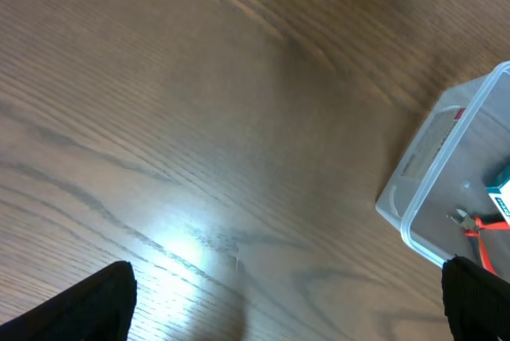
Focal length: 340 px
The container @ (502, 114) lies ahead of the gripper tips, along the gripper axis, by 29.6 cm.
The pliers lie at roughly 38.9 cm from the camera.
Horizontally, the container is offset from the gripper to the right.
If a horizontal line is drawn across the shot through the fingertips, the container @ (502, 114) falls above it.
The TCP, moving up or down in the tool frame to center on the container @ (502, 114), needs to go 5.4 cm down.
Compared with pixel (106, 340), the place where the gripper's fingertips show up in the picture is higher.
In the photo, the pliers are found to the right of the gripper.
